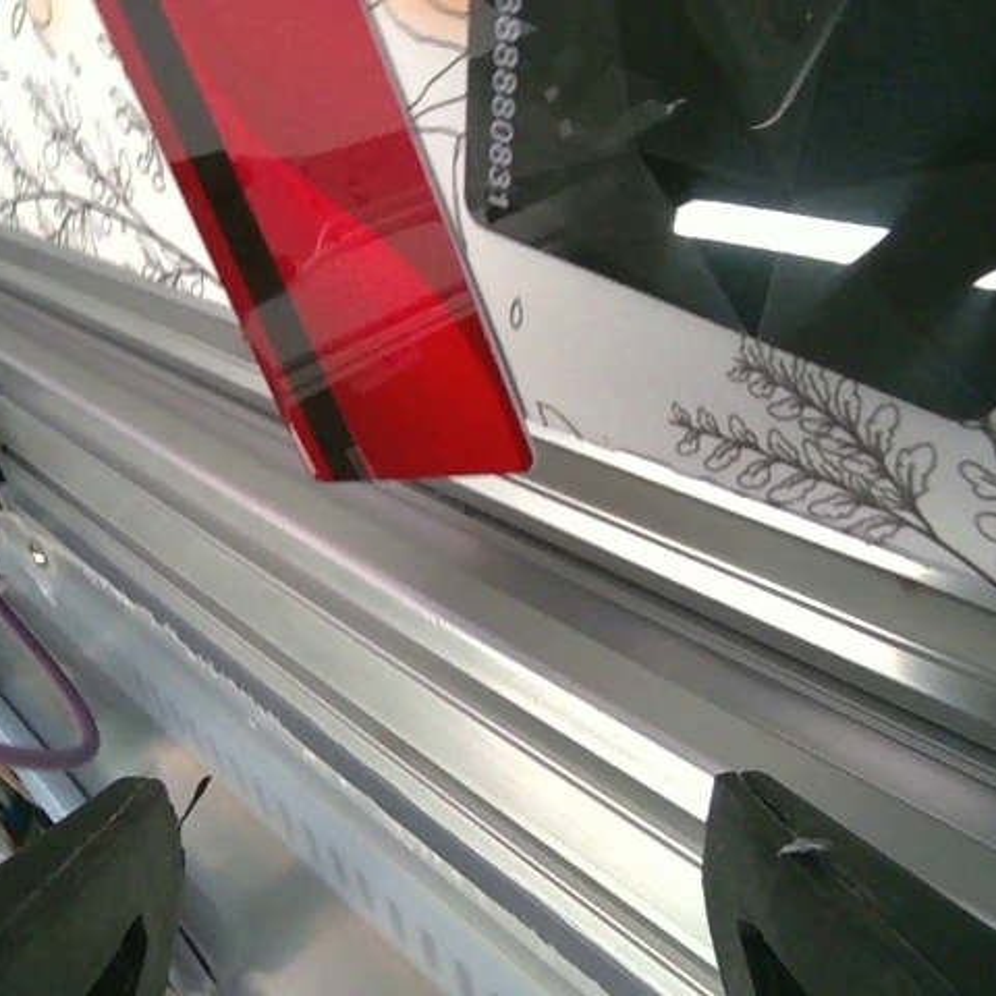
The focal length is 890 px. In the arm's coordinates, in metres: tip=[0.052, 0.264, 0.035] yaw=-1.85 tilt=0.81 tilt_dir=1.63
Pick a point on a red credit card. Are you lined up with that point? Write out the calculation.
Red credit card: at (258, 73)
Going straight down, the gripper lands at: (635, 659)
Error right in the picture ≈ -0.062 m
Error up in the picture ≈ 0.059 m
Picture right, in the arm's axes = (cos(yaw), sin(yaw)) = (cos(-1.85), sin(-1.85)) = (-0.276, -0.961)
Picture up, in the arm's axes = (-sin(yaw), cos(yaw)) = (0.961, -0.276)
Move = error right × picture right + error up × picture up = -0.062 × (-0.276, -0.961) + 0.059 × (0.961, -0.276) = (0.074, 0.043) m
Target = tip + move = (0.052, 0.264) + (0.074, 0.043) = (0.126, 0.307) m
Length of the move = √(0.074² + 0.043²) = 0.086 m
Lined up (within 0.02 m)? 0.086 ≥ 0.02, so no
